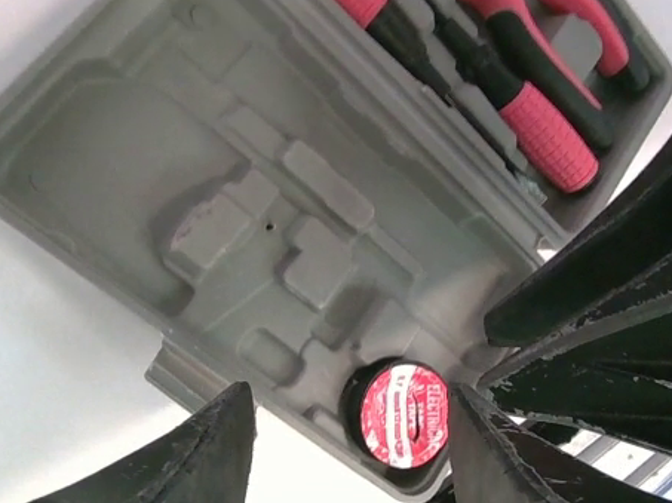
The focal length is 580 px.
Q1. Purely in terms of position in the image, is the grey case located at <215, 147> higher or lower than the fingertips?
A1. higher

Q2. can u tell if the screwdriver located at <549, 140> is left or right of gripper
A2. right

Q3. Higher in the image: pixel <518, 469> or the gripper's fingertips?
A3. the gripper's fingertips

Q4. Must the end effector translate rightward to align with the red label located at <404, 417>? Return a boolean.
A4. true

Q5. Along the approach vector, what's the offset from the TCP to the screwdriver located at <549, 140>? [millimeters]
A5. ~145 mm

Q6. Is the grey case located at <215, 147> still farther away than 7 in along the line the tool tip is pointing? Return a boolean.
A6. false

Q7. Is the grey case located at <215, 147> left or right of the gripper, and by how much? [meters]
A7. left 0.050 m

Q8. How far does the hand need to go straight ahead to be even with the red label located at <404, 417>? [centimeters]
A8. ~3.8 cm

